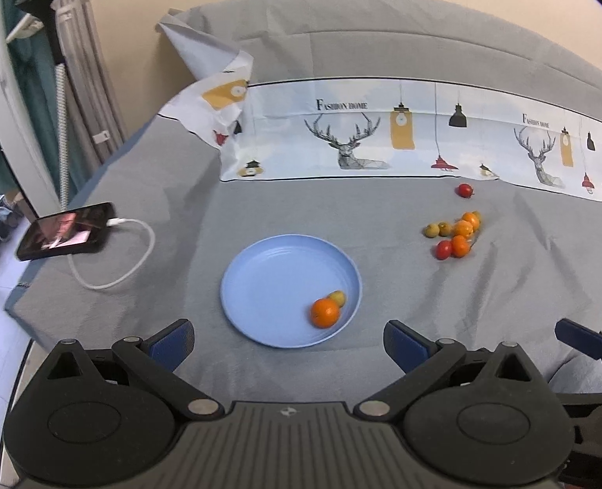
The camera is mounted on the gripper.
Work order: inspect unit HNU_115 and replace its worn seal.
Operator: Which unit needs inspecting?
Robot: HNU_115
Operator: As seen in the photo, which lies farther from the camera: the small yellow-green fruit near (337, 298) or the spot at pixel (355, 33)? Tell me briefly.
Robot: The spot at pixel (355, 33).
Operator: How much distance separates the camera from the patterned sheet near (378, 139), in cm? Tell me briefly.
Robot: Looks like 70.5 centimetres.
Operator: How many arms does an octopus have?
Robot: Eight arms
Operator: Distance of the light blue plate near (256, 264) from the lens, in cm? Tell me briefly.
Robot: Approximately 45.0 centimetres.
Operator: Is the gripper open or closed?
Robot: The gripper is open, with its blue-tipped fingers spread apart.
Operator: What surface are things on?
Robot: A grey cloth covering
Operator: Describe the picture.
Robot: A black gripper with blue tips faces a plate holding two small round items, with more small colourful round items to the right and a phone plugged into a white cable on the left.
